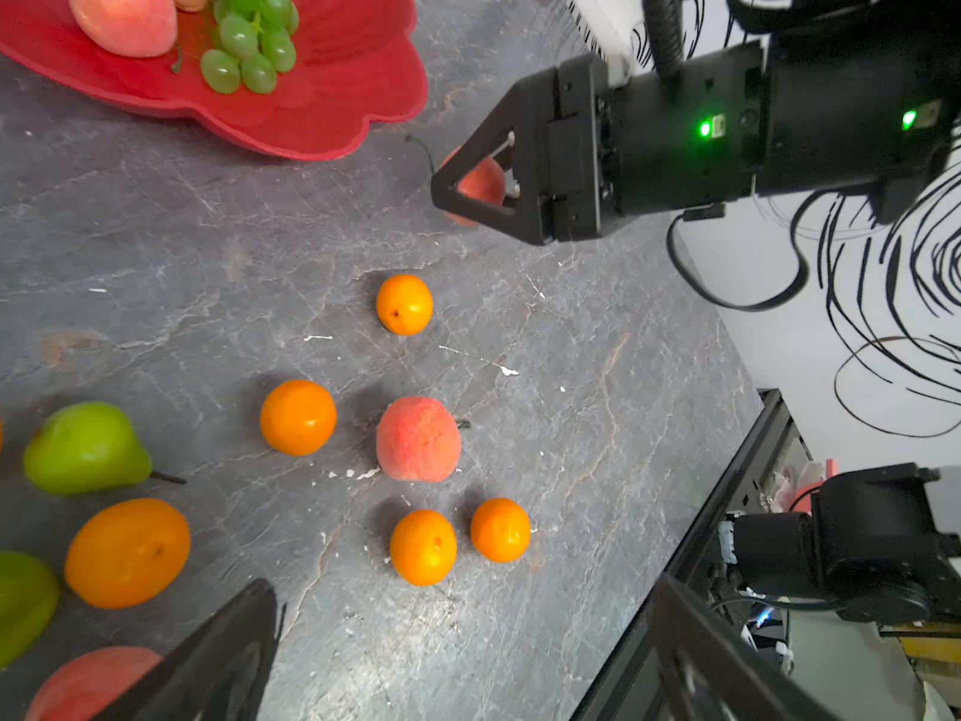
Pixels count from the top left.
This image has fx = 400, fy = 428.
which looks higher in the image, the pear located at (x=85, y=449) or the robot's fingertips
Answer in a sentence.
In the image, the pear located at (x=85, y=449) appears higher than the robot's fingertips.

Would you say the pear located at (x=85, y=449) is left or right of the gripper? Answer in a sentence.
Relative to my fingers, the pear located at (x=85, y=449) is on my left.

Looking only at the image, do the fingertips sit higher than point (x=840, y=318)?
No.

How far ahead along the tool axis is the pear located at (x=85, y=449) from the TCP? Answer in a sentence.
Looking down the gripper's axis, the fingertips are behind the pear located at (x=85, y=449) by 4.6 centimeters.

